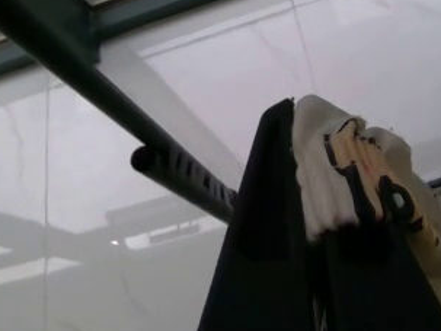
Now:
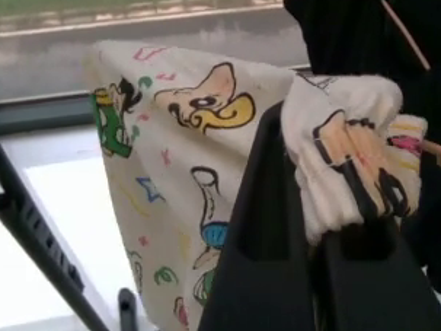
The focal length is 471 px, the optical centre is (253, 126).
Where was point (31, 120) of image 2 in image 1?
[144, 13]
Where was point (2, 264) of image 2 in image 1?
hidden
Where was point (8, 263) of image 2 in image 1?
hidden
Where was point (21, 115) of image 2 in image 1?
[133, 10]
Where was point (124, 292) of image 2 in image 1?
hidden
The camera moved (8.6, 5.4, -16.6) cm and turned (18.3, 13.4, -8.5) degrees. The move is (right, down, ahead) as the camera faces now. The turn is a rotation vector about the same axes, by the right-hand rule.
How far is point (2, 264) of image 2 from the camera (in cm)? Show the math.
Same point in image 1: hidden, so can't triangulate
Depth by eye ≈ 122.3 cm
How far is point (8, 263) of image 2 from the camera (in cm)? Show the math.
Same point in image 1: hidden, so can't triangulate
Depth by eye ≈ 122.7 cm
